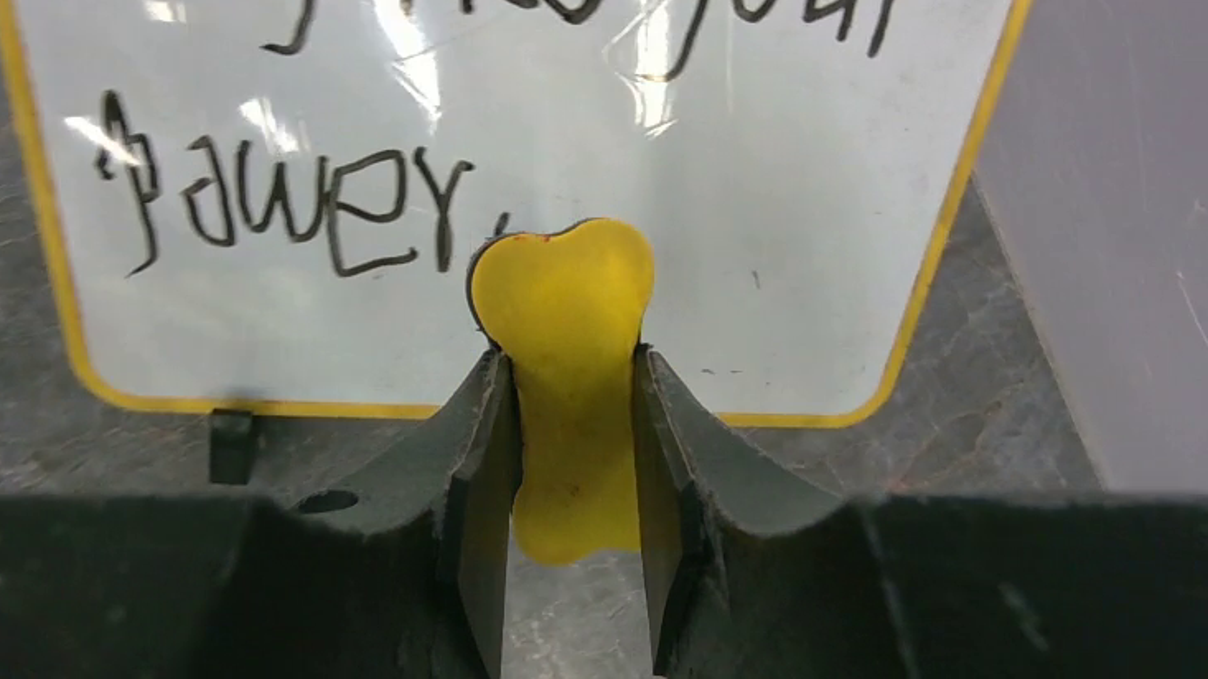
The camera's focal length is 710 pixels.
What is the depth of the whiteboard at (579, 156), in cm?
22.3
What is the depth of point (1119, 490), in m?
0.329
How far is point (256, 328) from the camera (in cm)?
23.9
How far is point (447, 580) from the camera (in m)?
0.063
